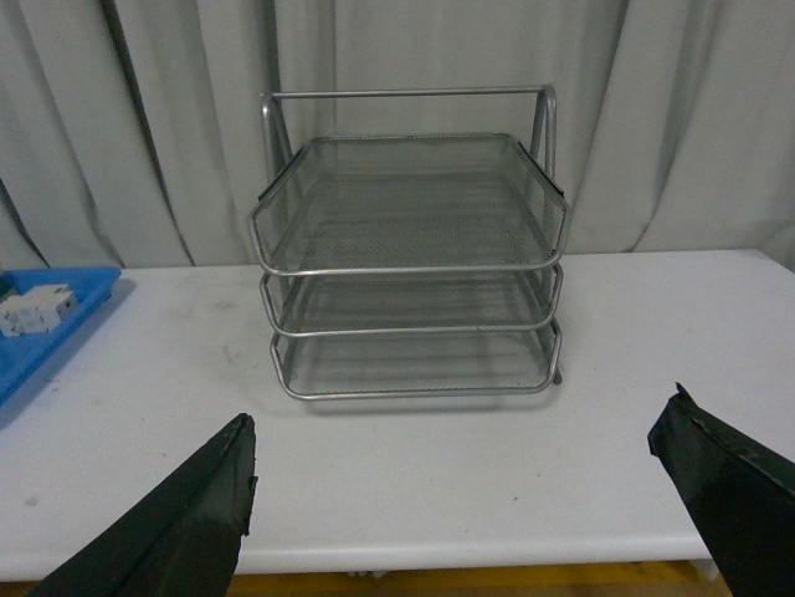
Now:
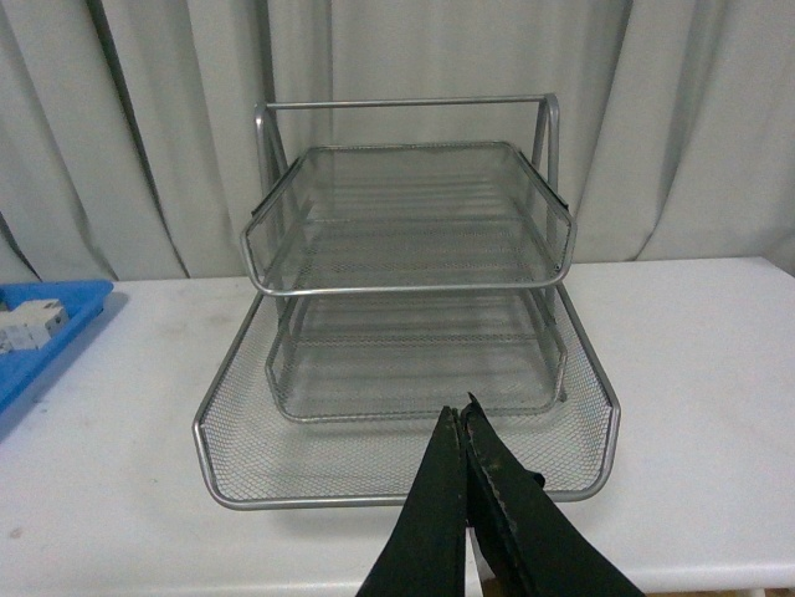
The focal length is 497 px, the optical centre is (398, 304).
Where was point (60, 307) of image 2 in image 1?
[69, 292]
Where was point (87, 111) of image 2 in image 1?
[97, 100]
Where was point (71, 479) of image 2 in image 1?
[83, 453]
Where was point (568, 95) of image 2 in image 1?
[566, 87]
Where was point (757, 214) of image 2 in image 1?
[751, 206]
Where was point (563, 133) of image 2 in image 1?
[561, 125]
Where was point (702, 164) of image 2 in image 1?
[697, 156]
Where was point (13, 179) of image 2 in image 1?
[23, 167]
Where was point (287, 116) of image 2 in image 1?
[292, 106]
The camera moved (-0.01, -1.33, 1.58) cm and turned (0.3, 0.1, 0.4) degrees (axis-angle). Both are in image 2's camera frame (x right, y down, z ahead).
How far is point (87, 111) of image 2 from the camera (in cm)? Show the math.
Same point in image 1: (97, 100)
Lens distortion: small
Corrected for the turn = (97, 100) rotated by (-0.3, -0.1, -0.4) degrees = (95, 105)
Parallax in x = 95 - 87 = 8 px, too small to triangulate
Depth by eye ≈ 58.5 cm
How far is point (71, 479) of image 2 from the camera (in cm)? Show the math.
Same point in image 1: (83, 453)
Lens distortion: small
Corrected for the turn = (83, 453) rotated by (-0.3, -0.1, -0.4) degrees = (82, 458)
Parallax in y = 458 - 479 = -21 px
Pixels from centre = 458 - 304 = 154 px
Depth = (focal length × move down - pixels from centre × move ahead) / parallax = (497 × (-1.33) - 154 × 1.58) / (-21) = (-661.01 - 243.32) / (-21) = -904.33 / (-21) = 43.1 cm
